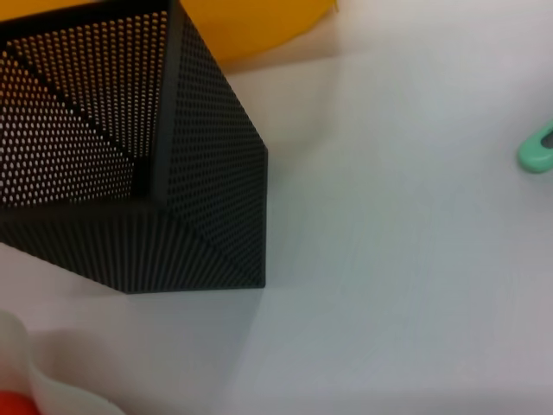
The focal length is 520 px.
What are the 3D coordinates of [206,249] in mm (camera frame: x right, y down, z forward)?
(-23, 14, 183)

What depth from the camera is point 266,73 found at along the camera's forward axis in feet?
0.941

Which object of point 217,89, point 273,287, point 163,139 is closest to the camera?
point 163,139

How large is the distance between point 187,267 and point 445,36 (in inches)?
6.76

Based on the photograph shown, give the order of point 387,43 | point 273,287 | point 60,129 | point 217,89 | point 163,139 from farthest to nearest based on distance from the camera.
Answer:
point 387,43
point 273,287
point 60,129
point 217,89
point 163,139

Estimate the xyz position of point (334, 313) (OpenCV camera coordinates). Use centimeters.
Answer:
(2.8, 4.5, 23.1)

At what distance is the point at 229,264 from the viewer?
203mm

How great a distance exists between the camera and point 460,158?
0.789ft

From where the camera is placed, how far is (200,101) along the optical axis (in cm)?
17.4

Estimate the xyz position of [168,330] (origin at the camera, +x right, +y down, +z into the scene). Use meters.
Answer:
(-0.048, 0.057, 0.249)

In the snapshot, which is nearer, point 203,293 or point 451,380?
point 451,380

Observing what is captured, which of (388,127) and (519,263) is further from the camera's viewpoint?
(388,127)

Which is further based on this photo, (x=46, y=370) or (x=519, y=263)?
(x=46, y=370)

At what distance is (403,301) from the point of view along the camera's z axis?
0.739 feet

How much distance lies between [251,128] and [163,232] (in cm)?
8.4

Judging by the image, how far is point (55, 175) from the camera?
214 millimetres

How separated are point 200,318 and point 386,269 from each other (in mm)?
89

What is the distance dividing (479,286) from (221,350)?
0.115 m

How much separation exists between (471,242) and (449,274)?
0.055 feet

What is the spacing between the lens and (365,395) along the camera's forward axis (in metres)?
0.216

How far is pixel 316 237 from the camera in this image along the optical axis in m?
0.246

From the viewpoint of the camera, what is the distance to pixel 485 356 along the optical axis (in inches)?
8.25

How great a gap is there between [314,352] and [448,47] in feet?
0.528
